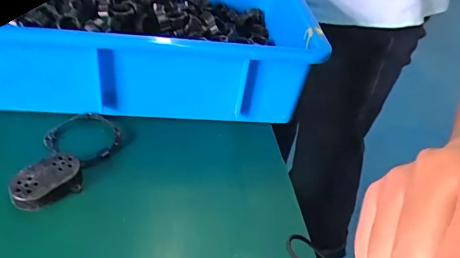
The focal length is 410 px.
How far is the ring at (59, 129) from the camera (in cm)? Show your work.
Edge pixels: (43, 140), (122, 140)
Physical size ≈ 7.1 cm
Size in the image = 122 − 43 = 79 px
Depth = focal length × physical size / size in the image = 410 × 7.1 / 79 = 36.8 cm
